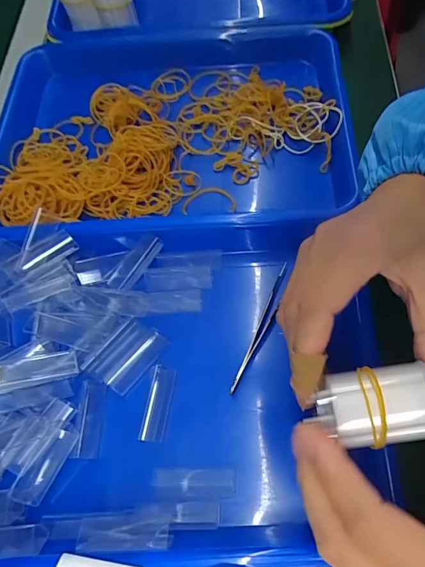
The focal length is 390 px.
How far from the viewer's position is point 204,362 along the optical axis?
0.299 meters

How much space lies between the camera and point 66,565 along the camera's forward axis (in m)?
0.209

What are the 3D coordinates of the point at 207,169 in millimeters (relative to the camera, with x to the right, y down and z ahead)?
(-2, -105, 383)

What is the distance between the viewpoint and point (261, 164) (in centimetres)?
37.7

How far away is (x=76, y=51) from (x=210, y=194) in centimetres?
23.1

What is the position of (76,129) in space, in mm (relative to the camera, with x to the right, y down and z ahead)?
(-132, -151, 430)

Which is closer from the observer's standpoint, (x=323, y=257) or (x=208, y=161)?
(x=323, y=257)

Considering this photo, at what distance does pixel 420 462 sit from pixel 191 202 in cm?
27.8

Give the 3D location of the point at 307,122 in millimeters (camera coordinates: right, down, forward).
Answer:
(95, -154, 387)

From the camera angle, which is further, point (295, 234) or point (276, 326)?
point (295, 234)

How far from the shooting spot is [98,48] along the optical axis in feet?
1.501

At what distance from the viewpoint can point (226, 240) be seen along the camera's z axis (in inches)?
13.05

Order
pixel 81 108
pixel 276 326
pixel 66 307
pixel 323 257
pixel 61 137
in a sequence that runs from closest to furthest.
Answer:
pixel 323 257 < pixel 276 326 < pixel 66 307 < pixel 61 137 < pixel 81 108

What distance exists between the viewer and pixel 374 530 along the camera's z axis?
0.134 m

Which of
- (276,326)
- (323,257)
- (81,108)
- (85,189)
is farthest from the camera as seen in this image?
(81,108)

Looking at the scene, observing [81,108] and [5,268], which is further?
[81,108]

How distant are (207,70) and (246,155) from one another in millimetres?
126

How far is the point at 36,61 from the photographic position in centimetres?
45.6

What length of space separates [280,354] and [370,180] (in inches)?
5.47

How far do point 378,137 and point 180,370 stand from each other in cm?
21.6

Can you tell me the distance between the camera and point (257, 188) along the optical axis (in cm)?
36.5

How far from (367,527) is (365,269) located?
11.6 cm

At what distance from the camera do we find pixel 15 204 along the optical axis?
36.5 centimetres
